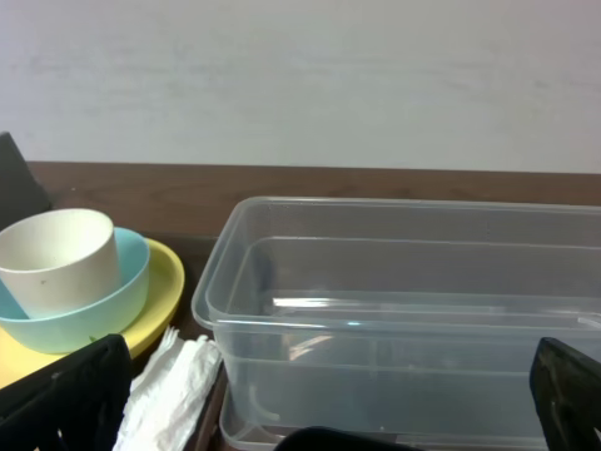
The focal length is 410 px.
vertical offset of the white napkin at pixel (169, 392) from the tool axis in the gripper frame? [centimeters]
Down by 12.8 cm

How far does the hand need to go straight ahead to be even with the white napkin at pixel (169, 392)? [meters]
Approx. 0.112 m

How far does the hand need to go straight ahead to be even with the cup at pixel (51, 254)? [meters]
Approx. 0.212 m

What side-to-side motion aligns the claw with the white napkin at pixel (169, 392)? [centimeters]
Left by 9.7 cm

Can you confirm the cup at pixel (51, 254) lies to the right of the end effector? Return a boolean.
False

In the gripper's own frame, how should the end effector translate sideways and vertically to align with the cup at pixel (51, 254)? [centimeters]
Left by 22.2 cm; down by 8.7 cm

